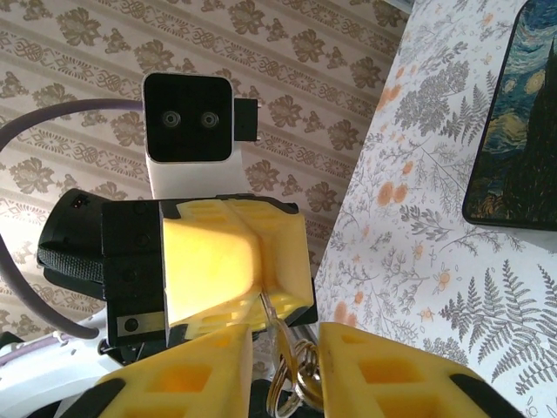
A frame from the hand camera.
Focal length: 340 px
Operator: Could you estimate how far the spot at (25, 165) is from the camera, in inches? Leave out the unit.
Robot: 24.1
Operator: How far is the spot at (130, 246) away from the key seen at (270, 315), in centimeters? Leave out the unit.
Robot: 8.2
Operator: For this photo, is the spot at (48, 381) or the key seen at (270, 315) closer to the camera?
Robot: key seen at (270, 315)
